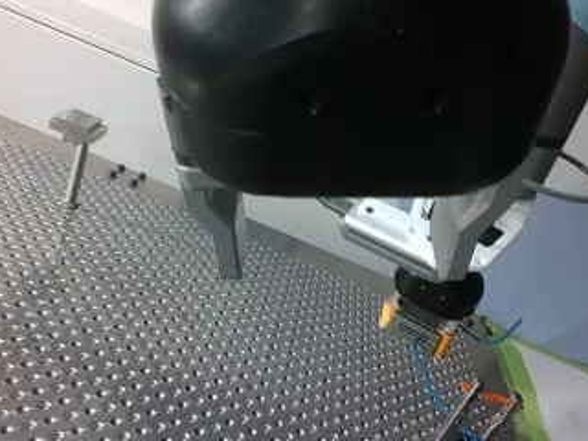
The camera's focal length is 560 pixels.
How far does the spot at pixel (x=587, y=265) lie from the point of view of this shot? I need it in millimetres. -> Approx. 1024mm
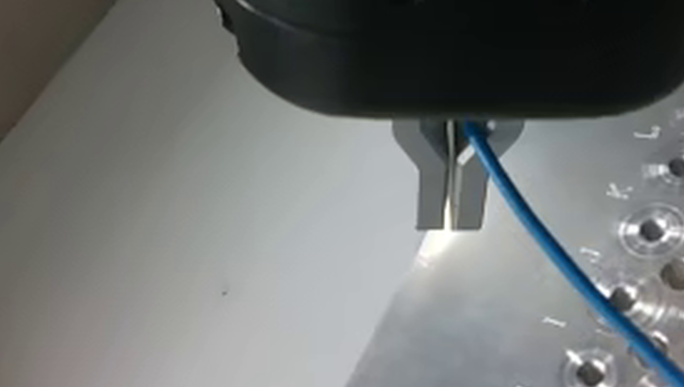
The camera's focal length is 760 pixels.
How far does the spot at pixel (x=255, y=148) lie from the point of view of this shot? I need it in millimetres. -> Approx. 1535mm
